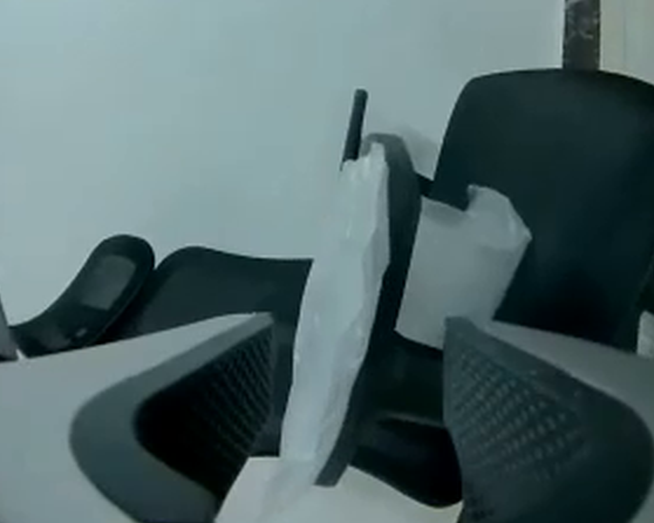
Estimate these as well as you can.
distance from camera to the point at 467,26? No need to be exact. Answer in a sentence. In camera coordinates, the point at 467,26 has a depth of 687mm.
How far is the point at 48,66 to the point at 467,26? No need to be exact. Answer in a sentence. The point at 467,26 lies at a distance from the point at 48,66 of about 1157mm.
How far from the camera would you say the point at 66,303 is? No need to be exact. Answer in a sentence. The distance from the camera to the point at 66,303 is 634mm.
